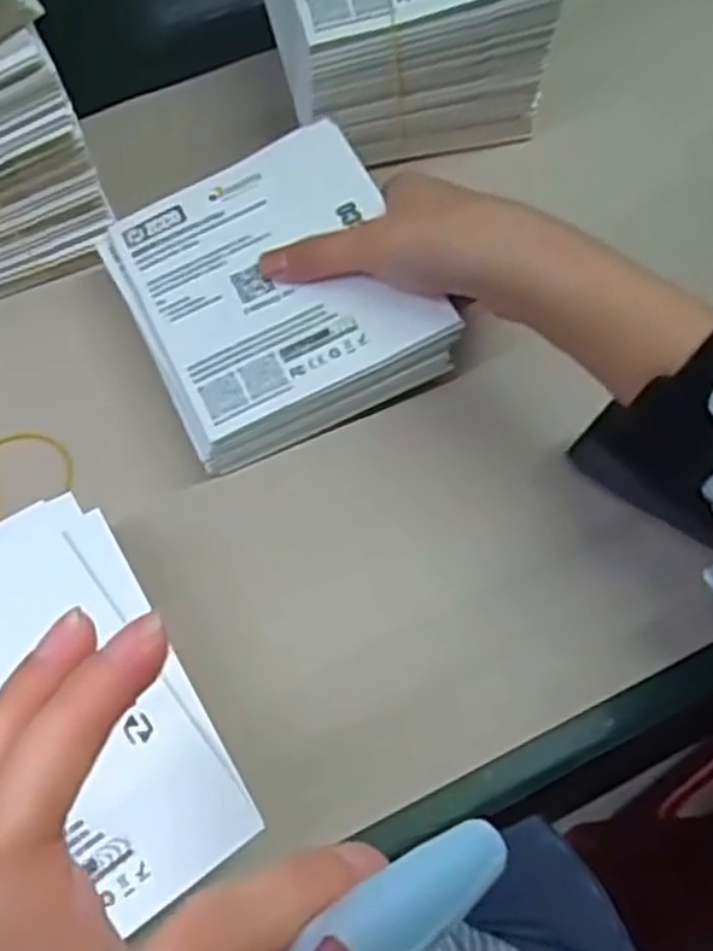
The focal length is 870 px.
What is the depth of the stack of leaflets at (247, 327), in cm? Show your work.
Edge pixels: (191, 444), (457, 311)
Real span: about 12.9 cm
Span in the image = sqrt((457 - 191)^2 + (444 - 311)^2) = 297 px
Distance from the camera = focal length * real span / span in the image = 870 * 12.9 / 297 = 37.8 cm
